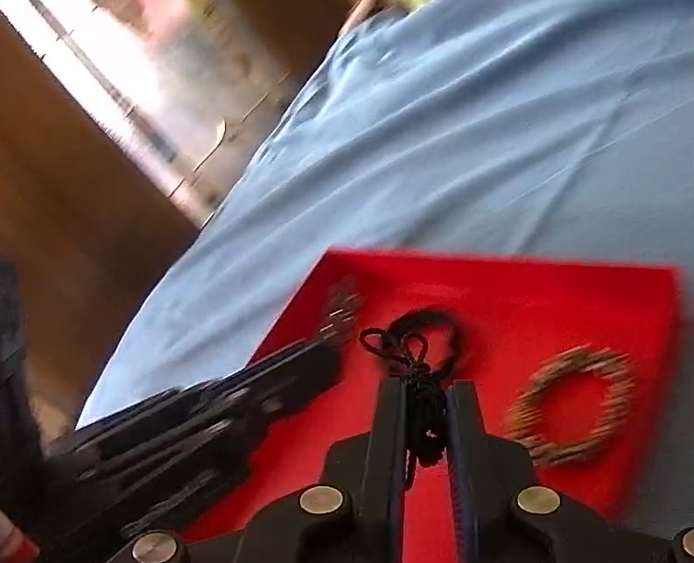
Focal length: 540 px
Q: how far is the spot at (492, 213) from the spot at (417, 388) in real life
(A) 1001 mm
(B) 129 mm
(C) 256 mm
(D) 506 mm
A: (C) 256 mm
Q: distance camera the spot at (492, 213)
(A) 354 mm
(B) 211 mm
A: (A) 354 mm
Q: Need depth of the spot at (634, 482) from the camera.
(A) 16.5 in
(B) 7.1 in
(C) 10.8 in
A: (B) 7.1 in
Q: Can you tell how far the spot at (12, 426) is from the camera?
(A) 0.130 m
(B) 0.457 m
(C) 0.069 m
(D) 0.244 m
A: (A) 0.130 m
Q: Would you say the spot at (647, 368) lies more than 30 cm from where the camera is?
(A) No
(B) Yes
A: (A) No
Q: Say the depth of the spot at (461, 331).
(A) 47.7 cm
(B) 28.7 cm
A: (B) 28.7 cm
